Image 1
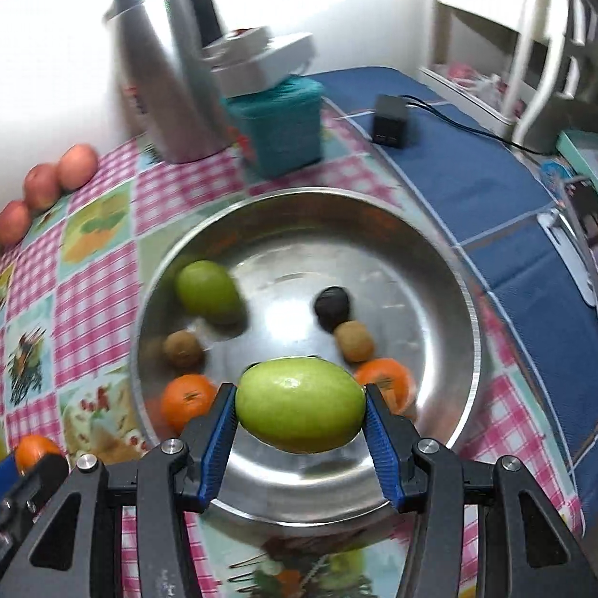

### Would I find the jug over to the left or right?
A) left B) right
A

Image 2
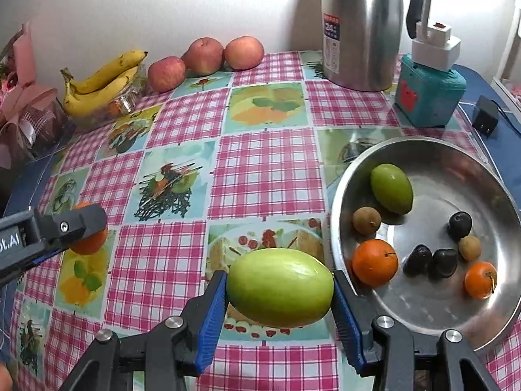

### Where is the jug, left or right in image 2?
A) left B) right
B

